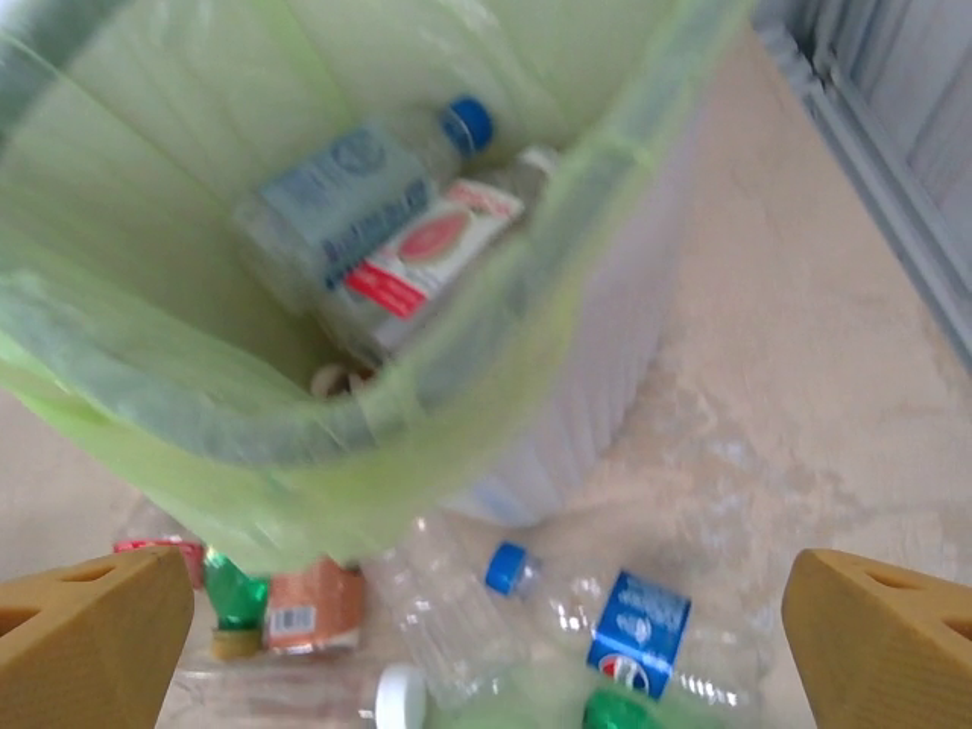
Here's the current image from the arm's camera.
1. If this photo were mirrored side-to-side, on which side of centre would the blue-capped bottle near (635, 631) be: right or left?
left
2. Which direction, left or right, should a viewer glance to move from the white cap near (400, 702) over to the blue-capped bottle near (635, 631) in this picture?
right
